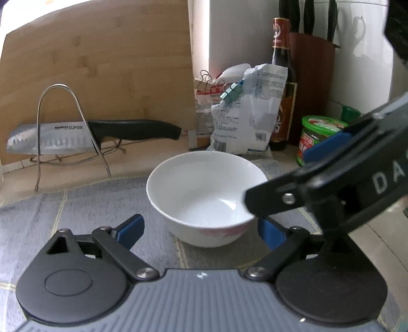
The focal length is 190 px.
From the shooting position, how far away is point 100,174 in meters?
0.259

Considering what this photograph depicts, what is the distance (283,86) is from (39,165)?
1.328 feet

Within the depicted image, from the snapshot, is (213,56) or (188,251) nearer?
(188,251)

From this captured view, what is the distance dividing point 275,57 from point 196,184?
0.248 metres

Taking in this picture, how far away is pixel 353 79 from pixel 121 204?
1.516ft

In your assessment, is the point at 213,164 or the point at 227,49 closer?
the point at 213,164

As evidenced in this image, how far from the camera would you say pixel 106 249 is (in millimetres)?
73

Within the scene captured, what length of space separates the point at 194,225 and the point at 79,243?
7.4 centimetres

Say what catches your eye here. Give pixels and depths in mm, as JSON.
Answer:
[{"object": "white bowl", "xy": [206, 197], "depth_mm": 212}, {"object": "dark bottle", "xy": [287, 115], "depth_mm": 297}, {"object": "knife block", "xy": [313, 76], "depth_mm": 284}, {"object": "grey checked mat", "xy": [76, 217], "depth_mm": 186}, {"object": "leaning bamboo board", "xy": [102, 64], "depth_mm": 213}]

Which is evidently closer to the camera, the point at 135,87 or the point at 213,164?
the point at 213,164

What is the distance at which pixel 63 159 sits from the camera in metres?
0.299

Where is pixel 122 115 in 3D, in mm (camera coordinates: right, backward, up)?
(-112, -241, 76)

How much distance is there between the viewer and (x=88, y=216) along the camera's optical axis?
189 mm

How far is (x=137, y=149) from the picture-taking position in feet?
1.069

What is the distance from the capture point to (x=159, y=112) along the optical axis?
0.841ft

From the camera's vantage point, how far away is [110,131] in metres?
0.226

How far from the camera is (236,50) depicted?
32.4cm

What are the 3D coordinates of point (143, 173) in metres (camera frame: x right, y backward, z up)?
(-0.085, -0.264, -0.004)
